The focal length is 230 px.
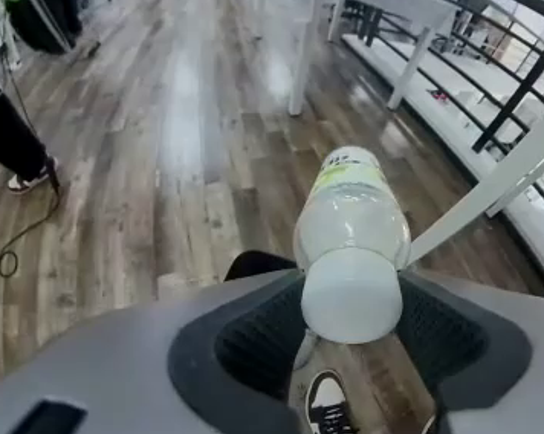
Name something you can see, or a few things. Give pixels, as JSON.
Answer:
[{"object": "clear plastic bottle", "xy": [349, 237]}]

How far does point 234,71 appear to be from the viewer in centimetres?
134.7

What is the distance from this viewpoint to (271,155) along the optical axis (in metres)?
1.024

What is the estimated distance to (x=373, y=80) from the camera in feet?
4.684

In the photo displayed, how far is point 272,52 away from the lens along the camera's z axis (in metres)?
1.514

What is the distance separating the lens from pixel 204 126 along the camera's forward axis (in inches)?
43.15

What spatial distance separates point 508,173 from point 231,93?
132.6cm

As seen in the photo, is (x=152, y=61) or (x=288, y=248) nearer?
(x=288, y=248)

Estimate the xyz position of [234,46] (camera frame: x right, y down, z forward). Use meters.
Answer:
(-0.372, -1.265, 1.527)

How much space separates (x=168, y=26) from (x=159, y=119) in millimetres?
1375

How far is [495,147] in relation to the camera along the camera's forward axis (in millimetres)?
975

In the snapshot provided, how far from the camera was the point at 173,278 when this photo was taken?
30.78 inches

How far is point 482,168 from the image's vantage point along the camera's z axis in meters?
0.917

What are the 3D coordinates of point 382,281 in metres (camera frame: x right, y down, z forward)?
(0.048, 0.031, 0.097)

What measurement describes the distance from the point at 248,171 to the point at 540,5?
1569 millimetres

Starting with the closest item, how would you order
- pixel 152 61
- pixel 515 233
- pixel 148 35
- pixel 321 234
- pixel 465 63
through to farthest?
pixel 321 234
pixel 515 233
pixel 152 61
pixel 148 35
pixel 465 63

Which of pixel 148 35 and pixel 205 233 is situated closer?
pixel 205 233

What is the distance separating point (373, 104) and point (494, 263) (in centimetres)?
117.1
